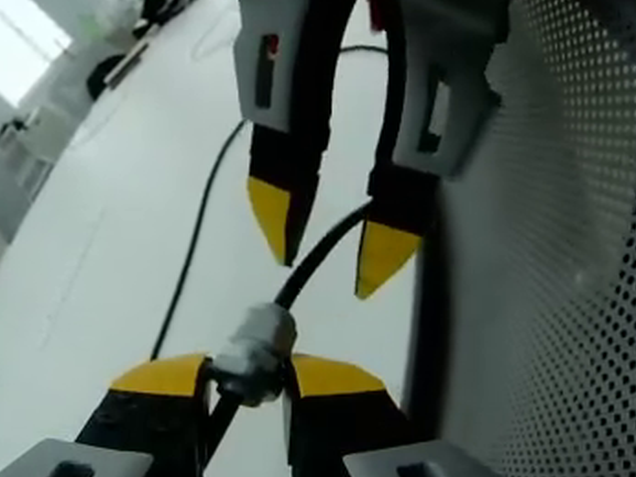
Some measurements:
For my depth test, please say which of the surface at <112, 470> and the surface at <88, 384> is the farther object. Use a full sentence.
Checking the surface at <112, 470> against the surface at <88, 384>, the farther from the camera turns out to be the surface at <88, 384>.

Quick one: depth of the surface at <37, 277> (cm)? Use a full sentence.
The distance from the camera to the surface at <37, 277> is 67.3 centimeters.

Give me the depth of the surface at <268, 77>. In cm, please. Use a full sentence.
The camera is separated from the surface at <268, 77> by 12.8 centimeters.

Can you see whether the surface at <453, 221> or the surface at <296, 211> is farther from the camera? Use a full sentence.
From the camera's viewpoint, the farther of the surface at <453, 221> and the surface at <296, 211> is the surface at <453, 221>.

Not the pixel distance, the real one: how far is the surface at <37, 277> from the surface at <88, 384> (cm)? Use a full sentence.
The vector from the surface at <37, 277> to the surface at <88, 384> has a length of 41.4 centimeters.

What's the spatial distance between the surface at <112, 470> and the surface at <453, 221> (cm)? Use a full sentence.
The distance separating the surface at <112, 470> and the surface at <453, 221> is roughly 29.3 centimeters.

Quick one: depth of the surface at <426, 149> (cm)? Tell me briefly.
The surface at <426, 149> sits 12.0 centimeters from the camera.

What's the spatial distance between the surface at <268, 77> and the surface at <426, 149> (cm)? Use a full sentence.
The estimated distance from the surface at <426, 149> to the surface at <268, 77> is 6.0 centimeters.

